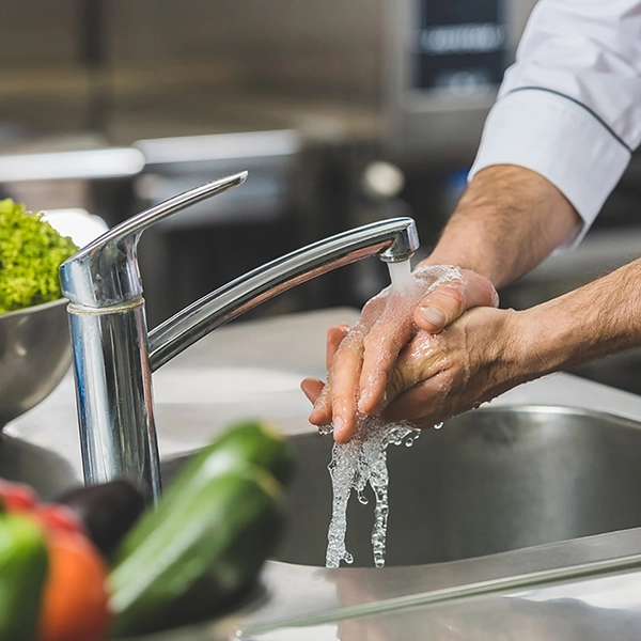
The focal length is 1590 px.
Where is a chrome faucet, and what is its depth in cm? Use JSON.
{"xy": [143, 352], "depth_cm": 107.6}
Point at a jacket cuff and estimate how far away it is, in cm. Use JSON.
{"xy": [557, 147], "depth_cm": 159.6}
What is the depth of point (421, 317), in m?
1.23
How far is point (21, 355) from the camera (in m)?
1.24
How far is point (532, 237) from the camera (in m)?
1.55
